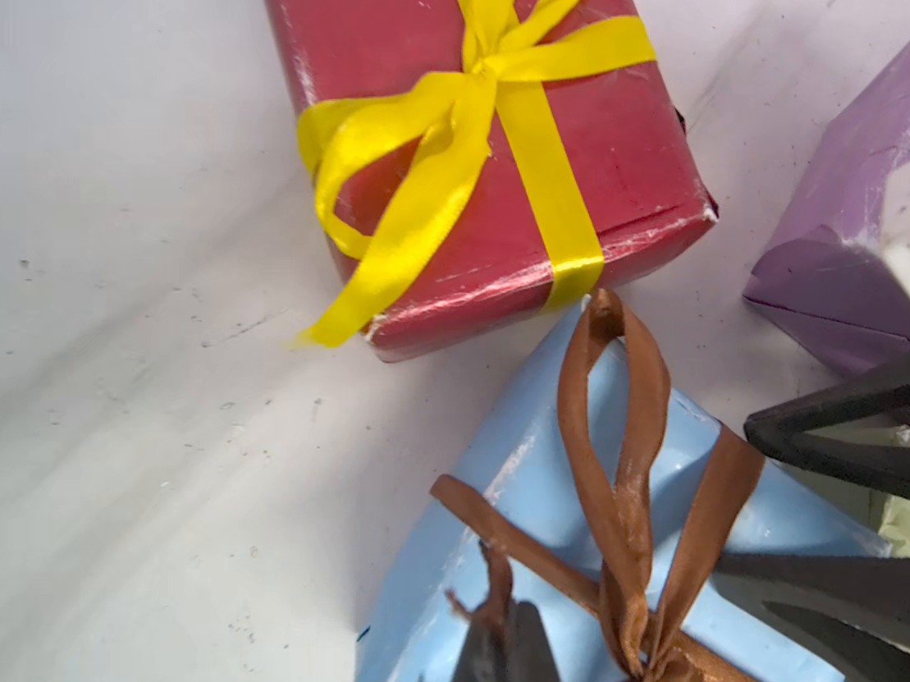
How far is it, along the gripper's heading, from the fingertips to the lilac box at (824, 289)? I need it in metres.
0.154 metres.

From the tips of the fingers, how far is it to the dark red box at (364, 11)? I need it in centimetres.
18.8 centimetres.

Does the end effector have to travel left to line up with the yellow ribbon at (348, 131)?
Yes.

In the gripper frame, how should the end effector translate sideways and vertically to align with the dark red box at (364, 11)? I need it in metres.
Left by 0.052 metres; up by 0.091 metres.

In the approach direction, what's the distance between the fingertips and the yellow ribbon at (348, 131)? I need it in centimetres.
10.6 centimetres.

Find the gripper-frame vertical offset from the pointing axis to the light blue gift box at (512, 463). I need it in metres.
Down by 0.026 metres.

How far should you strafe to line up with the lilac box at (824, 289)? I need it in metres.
Right by 0.133 metres.

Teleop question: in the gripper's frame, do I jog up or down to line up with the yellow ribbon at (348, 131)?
Up.

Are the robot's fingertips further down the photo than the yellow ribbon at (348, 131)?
Yes.

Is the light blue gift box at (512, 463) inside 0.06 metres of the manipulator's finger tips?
No.

